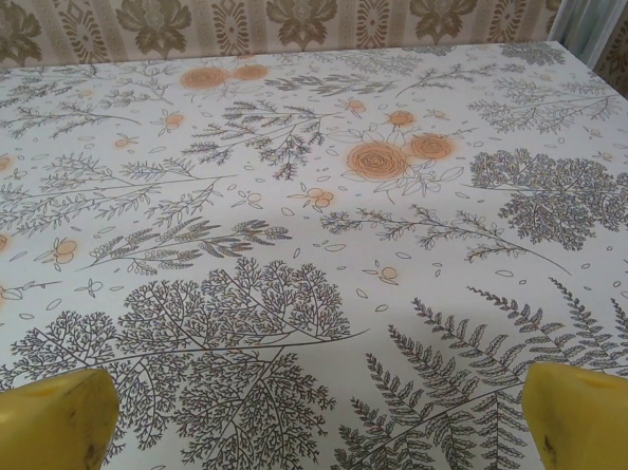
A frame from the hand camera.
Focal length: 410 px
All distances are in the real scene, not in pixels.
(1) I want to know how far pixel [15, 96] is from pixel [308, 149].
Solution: 256 mm
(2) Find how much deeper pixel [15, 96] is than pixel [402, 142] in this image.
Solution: 50 mm
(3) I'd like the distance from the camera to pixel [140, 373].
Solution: 177 mm
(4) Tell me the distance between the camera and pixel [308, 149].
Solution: 283 mm
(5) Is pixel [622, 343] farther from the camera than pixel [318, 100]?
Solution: no
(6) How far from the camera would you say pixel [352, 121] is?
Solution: 305 mm
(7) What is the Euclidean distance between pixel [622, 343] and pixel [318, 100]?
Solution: 250 mm
